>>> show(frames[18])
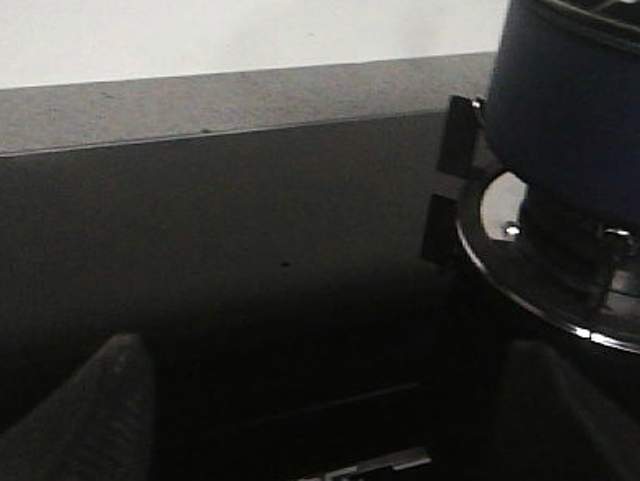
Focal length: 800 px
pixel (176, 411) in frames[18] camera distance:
13.1 inches.
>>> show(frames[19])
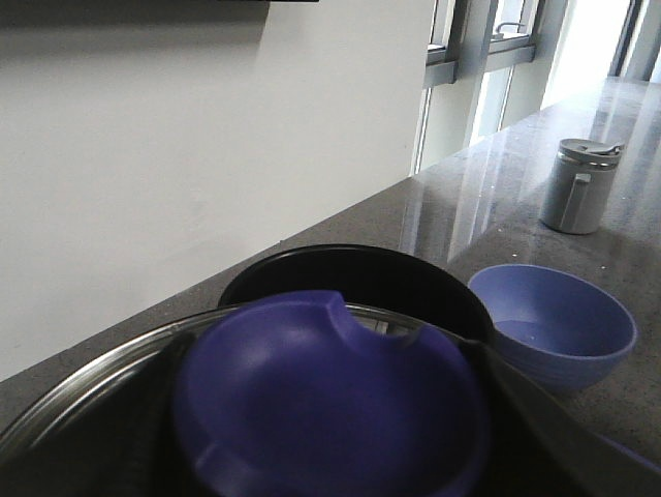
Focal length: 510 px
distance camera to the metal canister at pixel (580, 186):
28.4 inches.
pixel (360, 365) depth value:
3.8 inches.
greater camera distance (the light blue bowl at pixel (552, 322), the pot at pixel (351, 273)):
The light blue bowl.
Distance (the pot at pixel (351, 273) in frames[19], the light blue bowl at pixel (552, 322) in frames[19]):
10.1 inches.
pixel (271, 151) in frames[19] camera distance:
23.4 inches.
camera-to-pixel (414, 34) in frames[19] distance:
30.5 inches.
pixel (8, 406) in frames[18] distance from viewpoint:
12.9 inches.
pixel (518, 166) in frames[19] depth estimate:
39.9 inches.
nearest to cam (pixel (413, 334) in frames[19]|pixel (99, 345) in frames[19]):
Pixel (413, 334) in frames[19].
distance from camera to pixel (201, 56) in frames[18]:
22.3 inches.
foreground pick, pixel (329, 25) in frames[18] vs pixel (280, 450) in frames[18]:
Pixel (280, 450) in frames[18].
